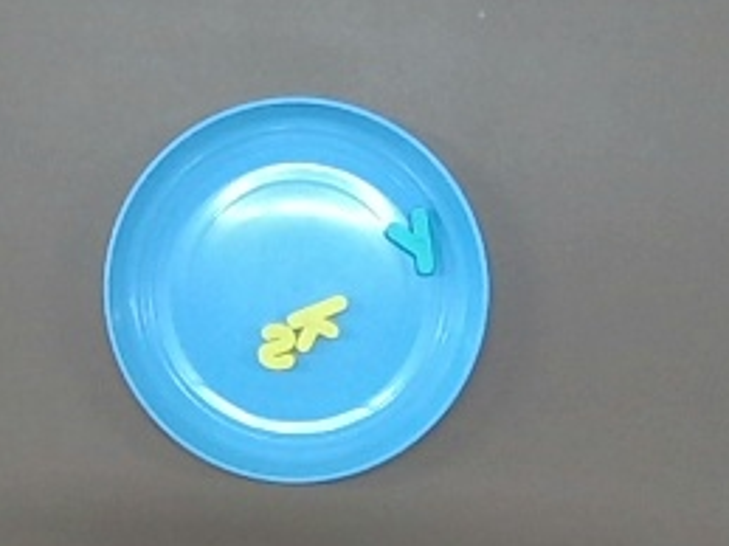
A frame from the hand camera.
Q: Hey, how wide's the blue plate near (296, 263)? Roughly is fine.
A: About 20 centimeters.
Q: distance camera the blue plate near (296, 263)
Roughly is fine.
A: The depth is 58 centimeters.
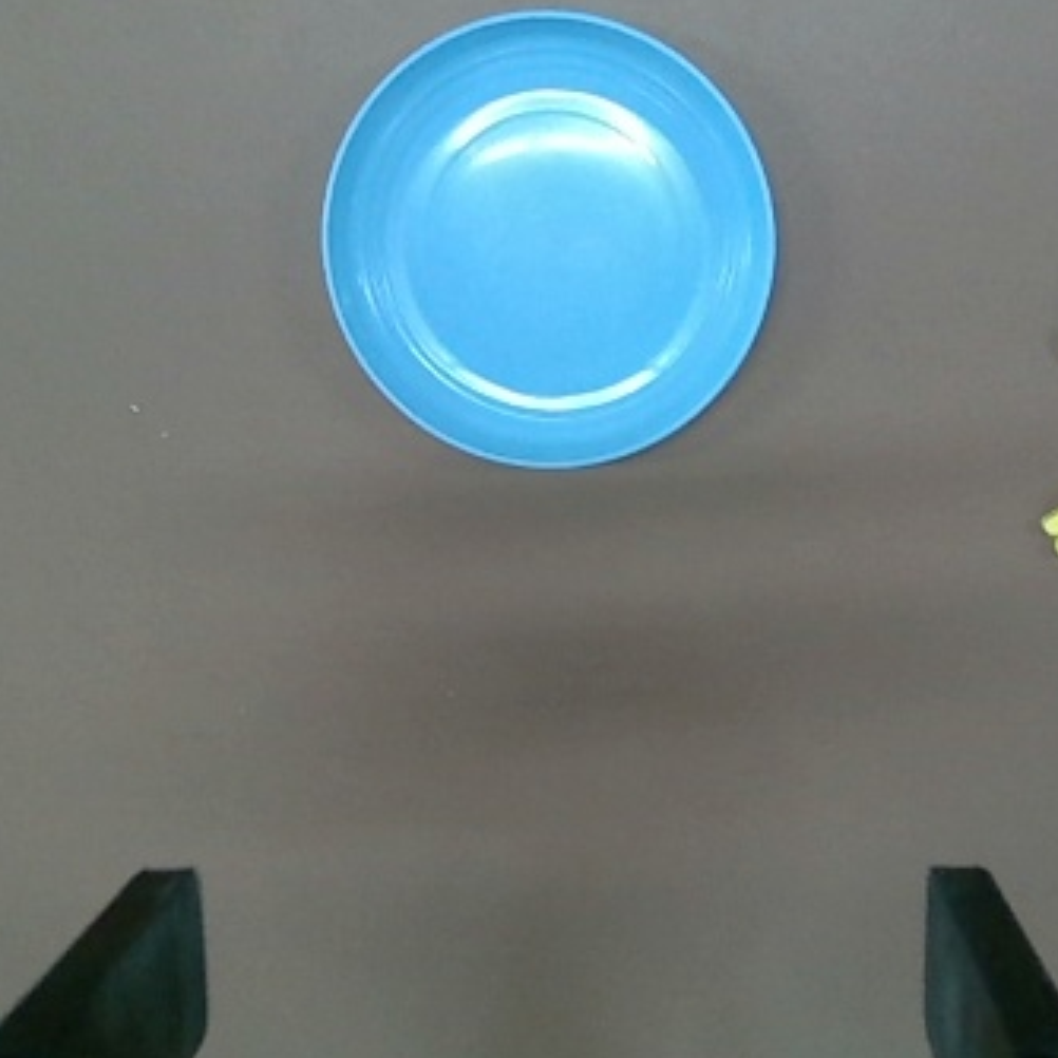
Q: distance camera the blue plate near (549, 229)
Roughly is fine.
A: The depth is 55 centimeters.
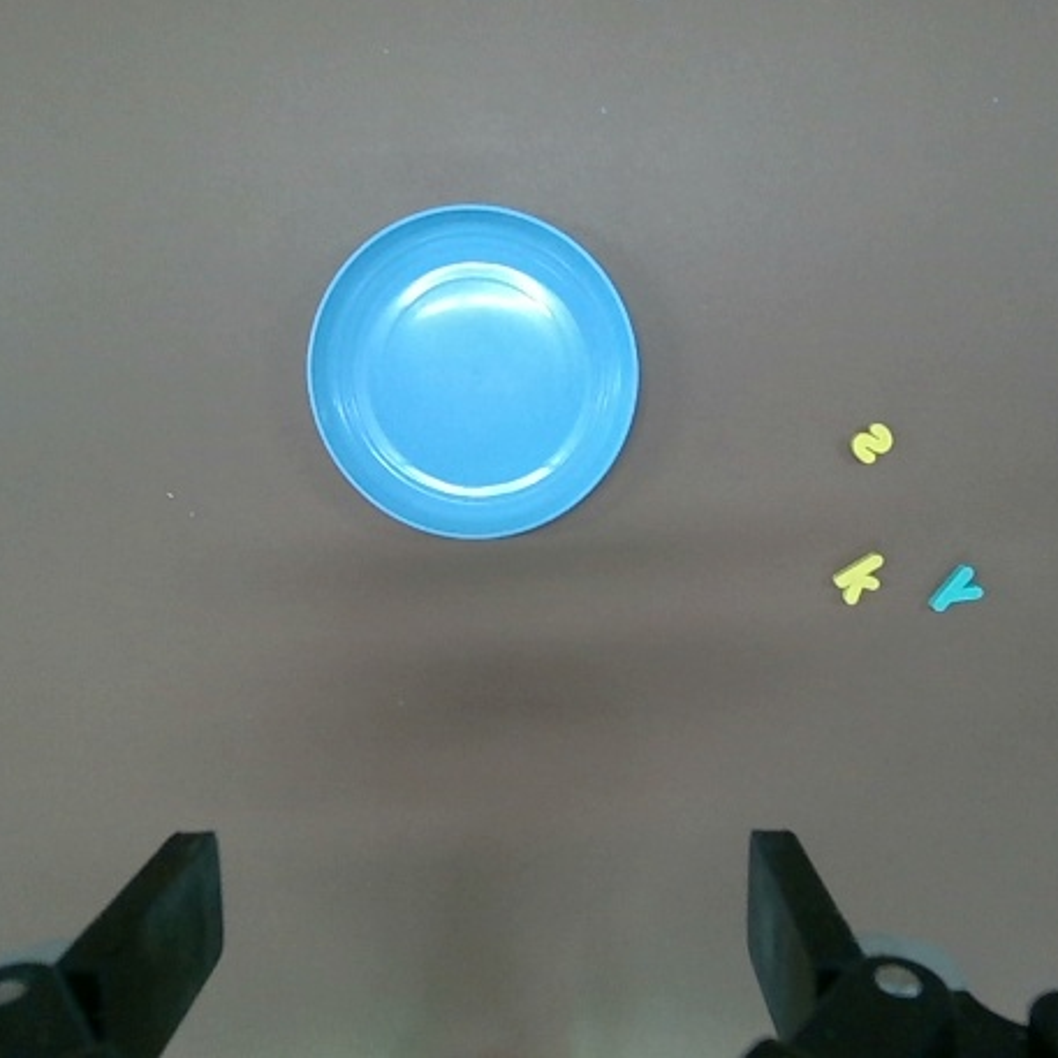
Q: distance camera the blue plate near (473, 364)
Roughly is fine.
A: The depth is 55 centimeters.
